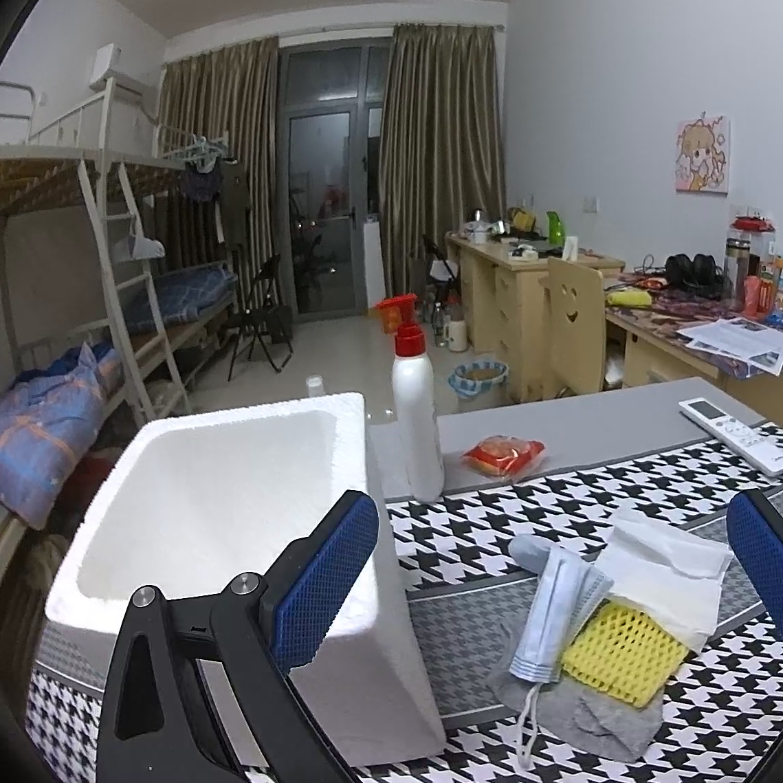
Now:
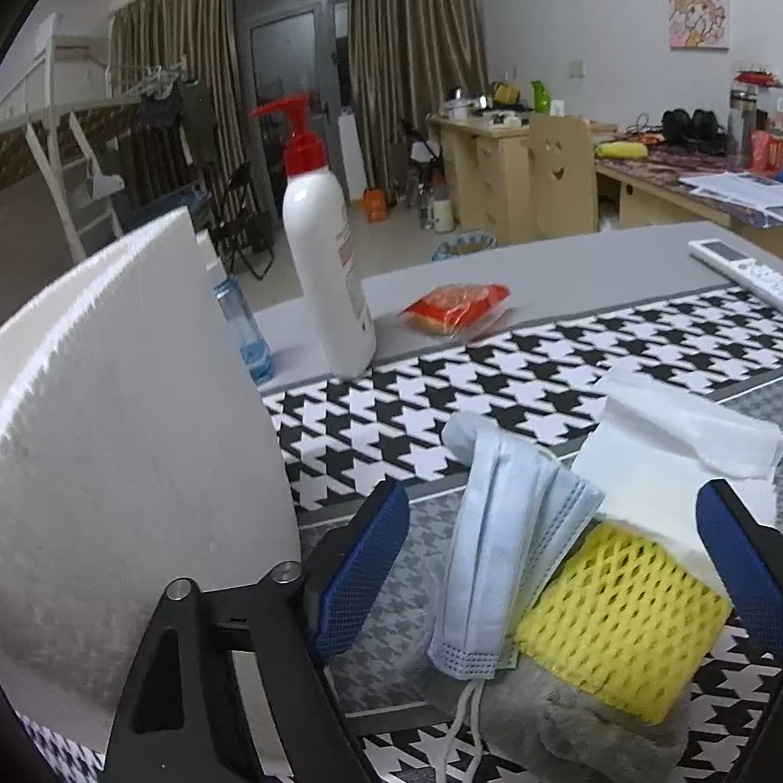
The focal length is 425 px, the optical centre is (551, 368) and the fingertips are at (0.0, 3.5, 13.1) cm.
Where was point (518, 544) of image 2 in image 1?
[569, 604]
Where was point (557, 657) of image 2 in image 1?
[586, 670]
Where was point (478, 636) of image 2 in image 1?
[544, 655]
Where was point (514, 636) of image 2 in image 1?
[561, 660]
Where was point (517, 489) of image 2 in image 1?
[570, 574]
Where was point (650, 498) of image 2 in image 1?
[641, 587]
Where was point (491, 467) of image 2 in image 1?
[558, 563]
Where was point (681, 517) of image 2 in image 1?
[659, 599]
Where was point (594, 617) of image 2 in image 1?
[606, 651]
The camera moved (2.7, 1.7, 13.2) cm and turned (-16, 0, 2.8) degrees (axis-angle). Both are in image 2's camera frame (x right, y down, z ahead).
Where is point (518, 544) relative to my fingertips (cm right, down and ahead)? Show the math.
Match in image 1: (569, 604)
Lens distortion: too large to triangulate
Depth by eye ≈ 12.8 cm
Right of the camera ≈ -1.1 cm
Down from the camera ≈ 5.6 cm
From the fingertips = (right, down, depth) - fingertips = (-1.1, 5.6, 12.8) - (0.0, 3.5, 13.1) = (-1.1, 2.1, -0.3) cm
Between the fingers? no
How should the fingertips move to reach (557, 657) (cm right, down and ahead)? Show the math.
Match in image 1: (586, 670)
Lens distortion: too large to triangulate
Depth by eye ≈ 12.3 cm
Right of the camera ≈ 0.2 cm
Down from the camera ≈ 10.1 cm
From the fingertips = (right, down, depth) - fingertips = (0.2, 10.1, 12.3) - (0.0, 3.5, 13.1) = (0.2, 6.6, -0.8) cm
Between the fingers? no
